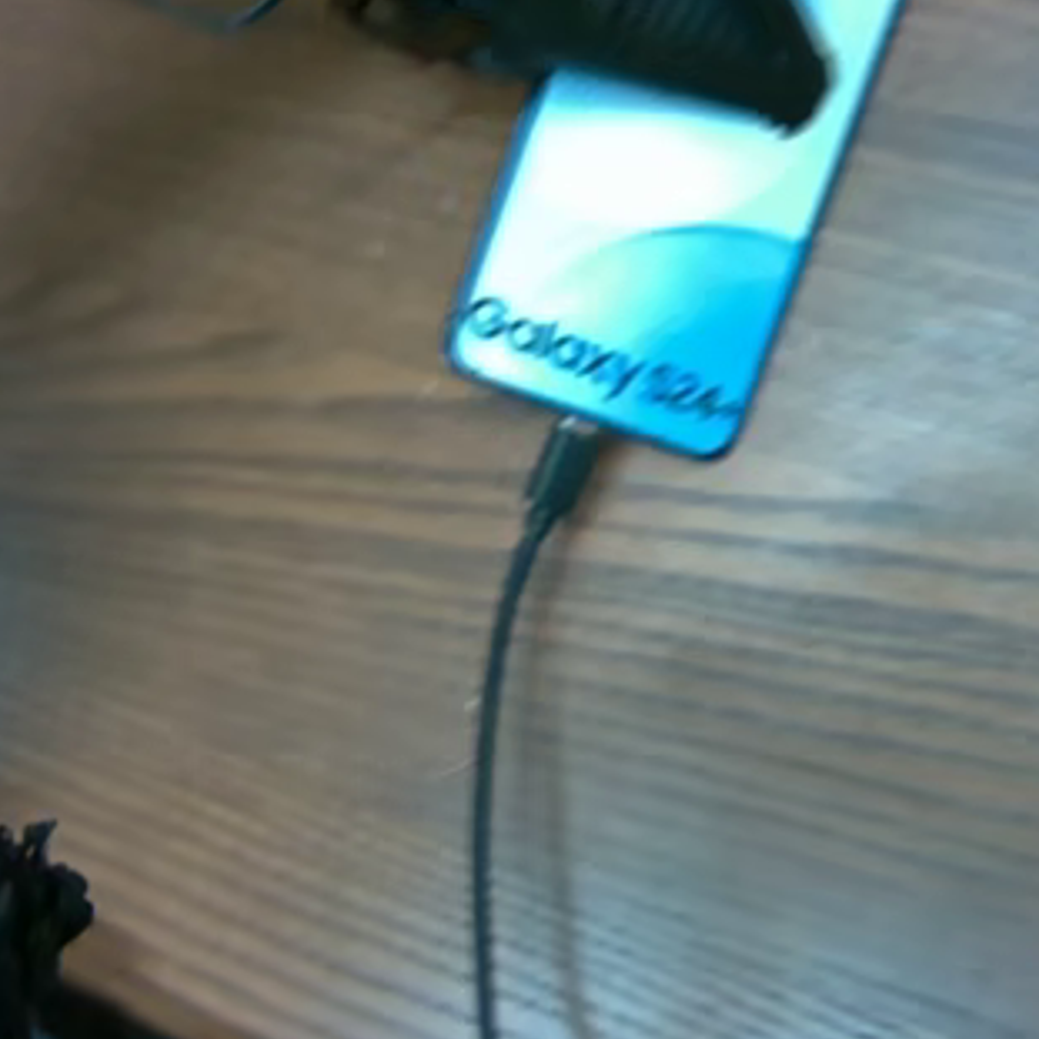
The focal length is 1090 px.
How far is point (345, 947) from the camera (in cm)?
29.8
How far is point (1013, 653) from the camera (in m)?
0.25
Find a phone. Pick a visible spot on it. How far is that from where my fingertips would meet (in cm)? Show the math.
Where the fingertips would meet: pixel (585, 894), depth ≈ 9.5 cm
Phone: pixel (659, 198), depth ≈ 26.2 cm
Forward = object depth - fingertip depth = 26.2 - 9.5 = 16.7 cm
Right of the fingertips ≈ 1.8 cm
Down from the fingertips ≈ -10.7 cm
Straight-line distance = sqrt(forward^2 + right^2 + down^2) = sqrt(16.7^2 + 1.8^2 + (-10.7)^2) = 19.9 cm
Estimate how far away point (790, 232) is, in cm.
25.7
